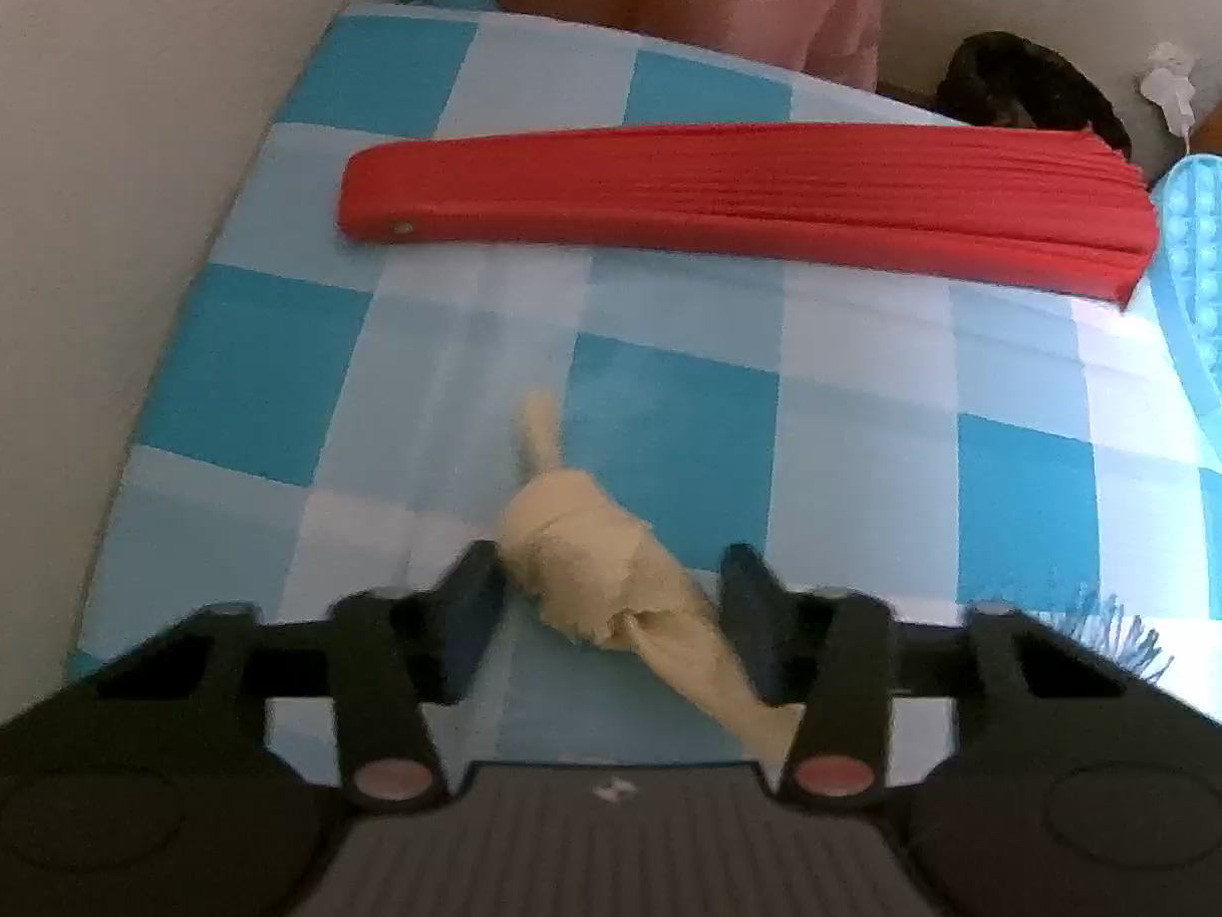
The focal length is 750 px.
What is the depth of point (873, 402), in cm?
20.0
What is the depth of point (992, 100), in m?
0.771
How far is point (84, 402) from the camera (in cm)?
14.4
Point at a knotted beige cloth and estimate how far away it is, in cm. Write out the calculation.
Location: (613, 572)
Opposite edges: (585, 641), (681, 565)
Apparent span = sqrt((681 - 585)^2 + (641 - 565)^2) = 122 px
True span ≈ 2.3 cm
Distance = focal length * true span / apparent span = 750 * 2.3 / 122 = 14.1 cm
